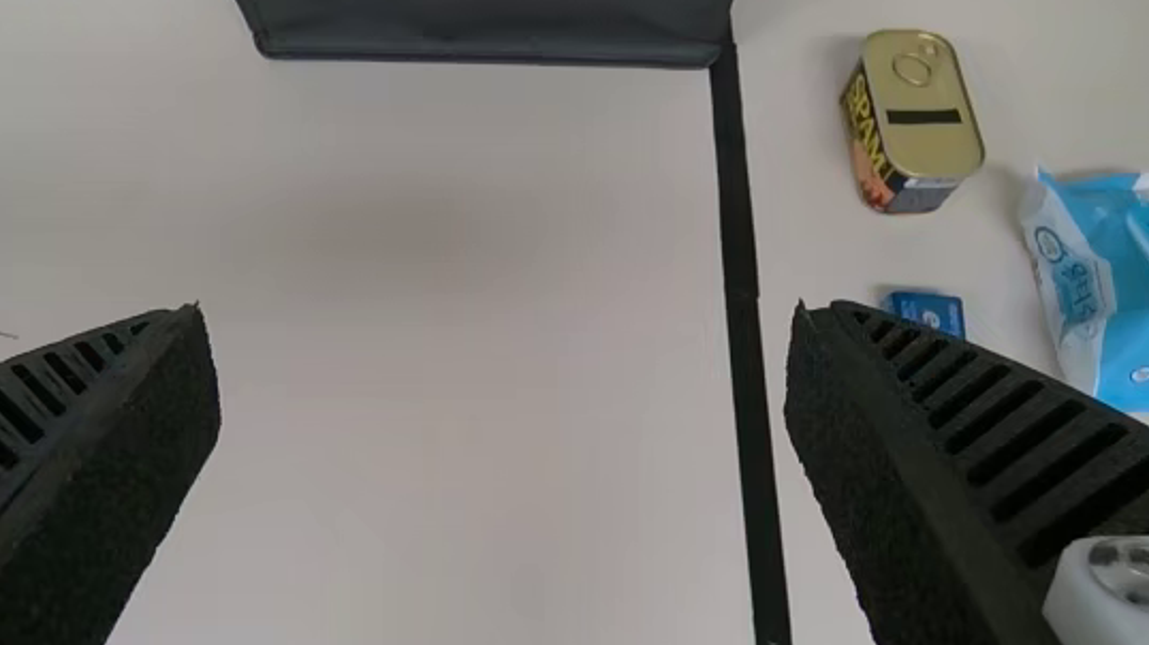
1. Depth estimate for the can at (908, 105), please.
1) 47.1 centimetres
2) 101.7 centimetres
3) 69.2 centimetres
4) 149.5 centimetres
1
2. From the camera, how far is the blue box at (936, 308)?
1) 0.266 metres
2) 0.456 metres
2
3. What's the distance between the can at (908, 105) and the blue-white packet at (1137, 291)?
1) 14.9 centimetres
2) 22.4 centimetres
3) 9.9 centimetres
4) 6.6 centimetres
1
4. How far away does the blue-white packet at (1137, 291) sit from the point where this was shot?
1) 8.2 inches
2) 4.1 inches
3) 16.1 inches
3
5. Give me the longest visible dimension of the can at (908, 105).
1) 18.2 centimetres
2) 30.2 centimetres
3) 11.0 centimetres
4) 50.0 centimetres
3
